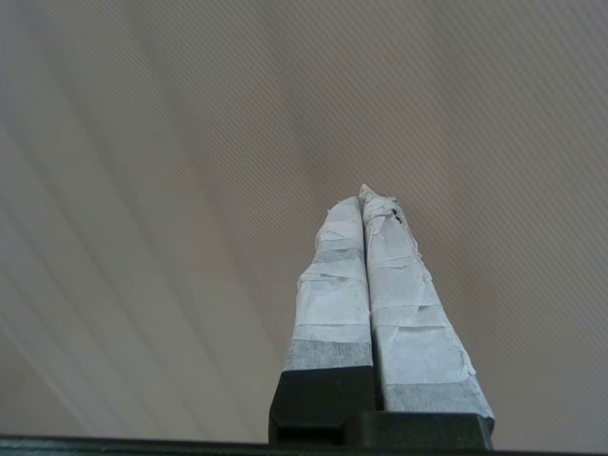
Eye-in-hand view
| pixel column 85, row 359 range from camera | 44.5 cm |
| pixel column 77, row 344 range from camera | 43.5 cm |
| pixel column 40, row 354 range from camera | 49.5 cm |
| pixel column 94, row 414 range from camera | 52.7 cm |
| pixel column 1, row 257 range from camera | 39.7 cm |
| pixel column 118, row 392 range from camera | 45.2 cm |
